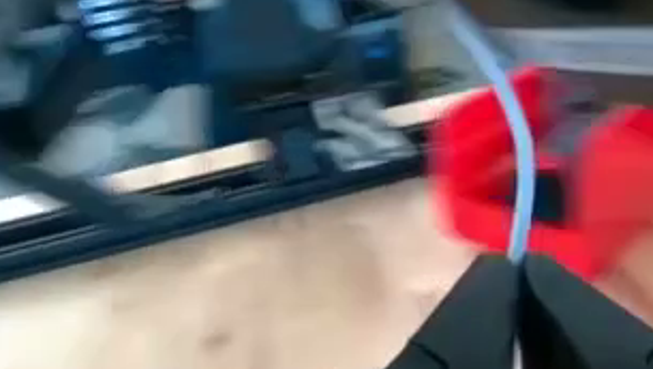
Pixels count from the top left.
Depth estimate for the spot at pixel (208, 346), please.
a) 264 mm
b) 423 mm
b)
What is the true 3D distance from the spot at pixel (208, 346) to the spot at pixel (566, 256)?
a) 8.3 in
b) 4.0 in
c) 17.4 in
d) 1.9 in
a)
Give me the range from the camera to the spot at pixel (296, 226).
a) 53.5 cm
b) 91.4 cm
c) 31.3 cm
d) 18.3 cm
a)
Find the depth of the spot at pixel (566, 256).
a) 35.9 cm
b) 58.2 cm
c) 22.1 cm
a)
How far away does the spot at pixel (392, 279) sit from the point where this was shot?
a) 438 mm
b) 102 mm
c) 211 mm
a)
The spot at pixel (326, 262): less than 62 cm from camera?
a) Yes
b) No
a)
